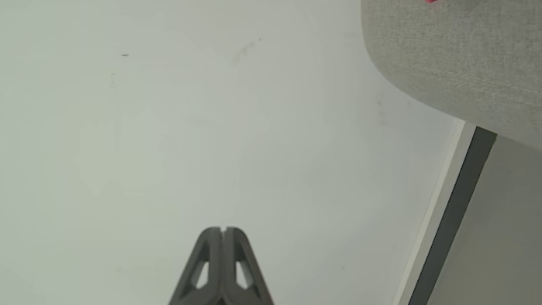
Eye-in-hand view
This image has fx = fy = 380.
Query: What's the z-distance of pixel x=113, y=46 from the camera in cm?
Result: ~52.6cm
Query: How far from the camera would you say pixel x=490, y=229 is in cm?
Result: ~65.2cm
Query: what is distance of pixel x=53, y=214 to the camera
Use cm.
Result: ~57.6cm
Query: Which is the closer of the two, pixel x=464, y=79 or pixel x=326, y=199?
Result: pixel x=464, y=79
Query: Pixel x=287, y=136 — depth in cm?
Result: ~60.3cm
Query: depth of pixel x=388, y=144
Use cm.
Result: ~63.6cm
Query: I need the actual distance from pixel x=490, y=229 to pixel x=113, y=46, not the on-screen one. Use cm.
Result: ~65.7cm
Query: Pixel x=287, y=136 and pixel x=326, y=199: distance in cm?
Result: ~13.1cm
